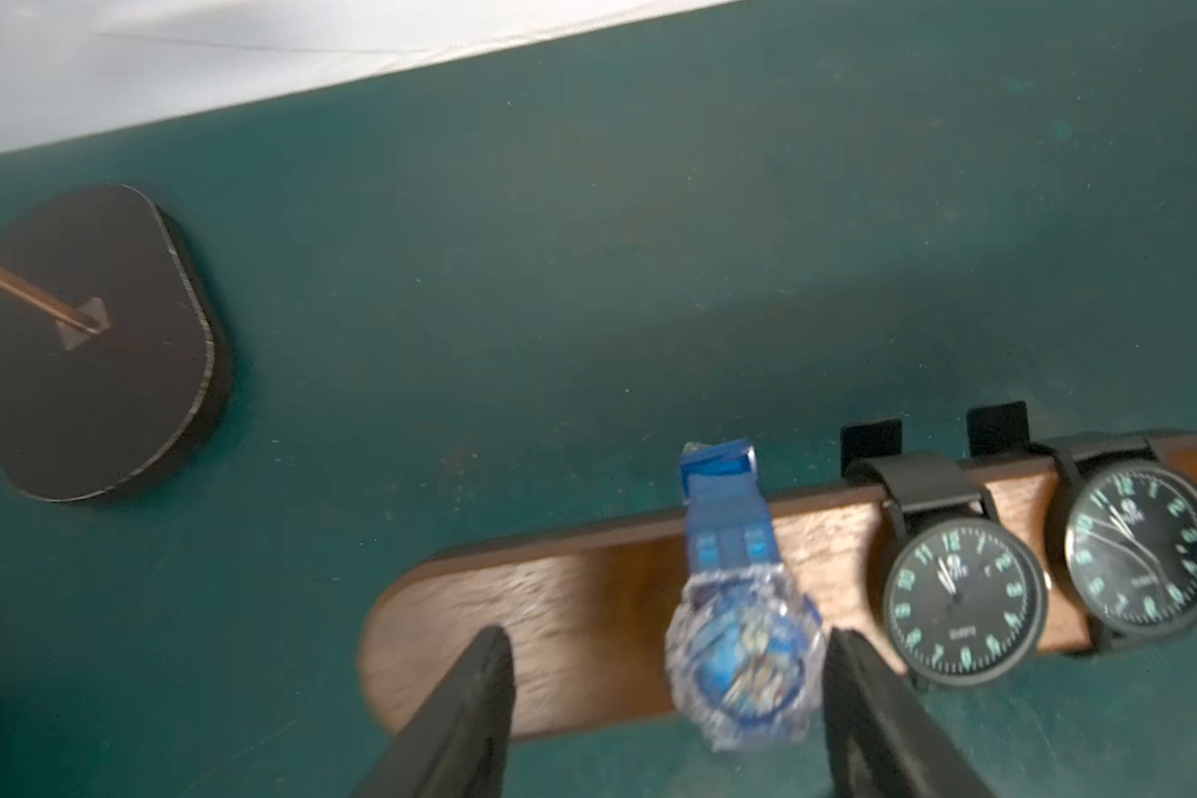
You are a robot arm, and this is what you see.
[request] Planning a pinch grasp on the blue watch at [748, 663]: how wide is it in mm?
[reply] Around 30 millimeters across.
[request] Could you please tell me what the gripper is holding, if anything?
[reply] Nothing appears to be gripped.
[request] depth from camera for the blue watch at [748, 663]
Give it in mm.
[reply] Close to 135 millimeters.
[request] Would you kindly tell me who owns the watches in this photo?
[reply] I'm sorry, but I can't tell who owns them from the photo.
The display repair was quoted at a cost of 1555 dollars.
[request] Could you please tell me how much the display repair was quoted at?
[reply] 1555 dollars
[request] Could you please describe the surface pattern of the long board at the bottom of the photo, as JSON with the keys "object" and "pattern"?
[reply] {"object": "long board", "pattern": "wood grain"}
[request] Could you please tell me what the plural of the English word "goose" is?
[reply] The plural of "goose" is "geese".
